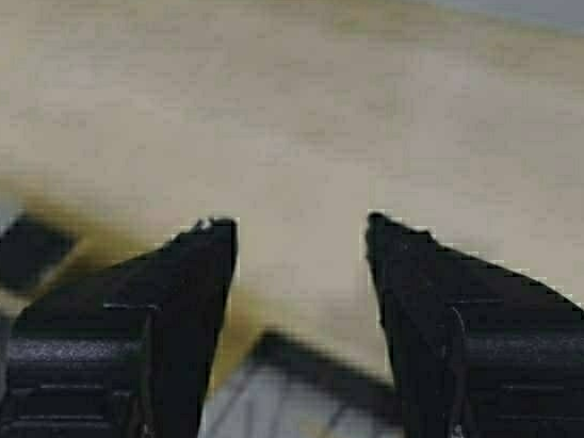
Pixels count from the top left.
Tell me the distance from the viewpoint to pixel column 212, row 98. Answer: About 87.0 cm.
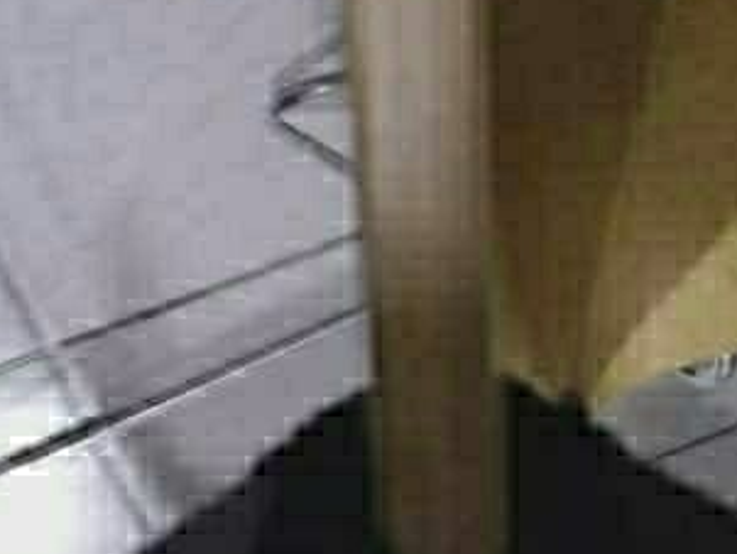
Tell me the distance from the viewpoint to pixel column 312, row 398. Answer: About 109.2 cm.
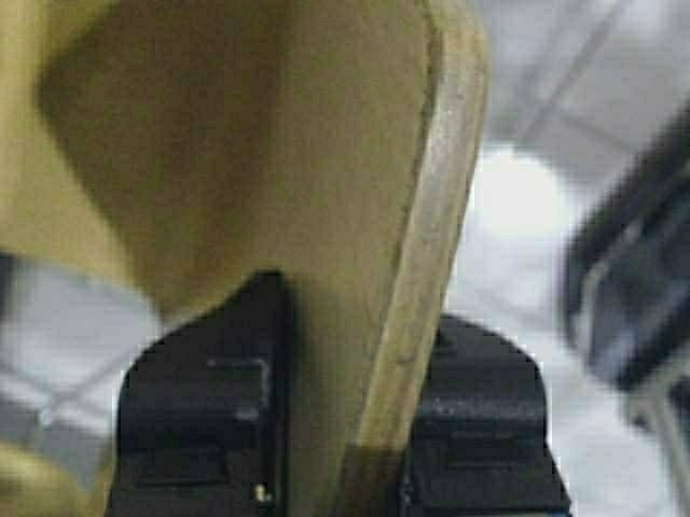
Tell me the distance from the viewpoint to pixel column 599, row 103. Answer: About 84.8 cm.
